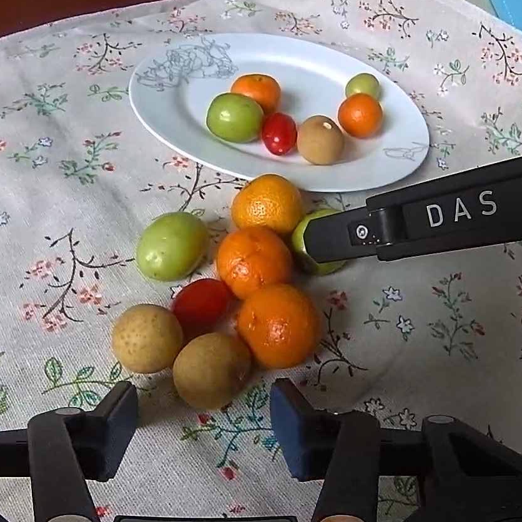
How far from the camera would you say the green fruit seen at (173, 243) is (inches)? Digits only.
7.7
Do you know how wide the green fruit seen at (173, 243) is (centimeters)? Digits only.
2.8
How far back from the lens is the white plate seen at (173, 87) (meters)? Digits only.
0.295
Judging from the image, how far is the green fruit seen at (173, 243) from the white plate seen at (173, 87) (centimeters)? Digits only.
15.2
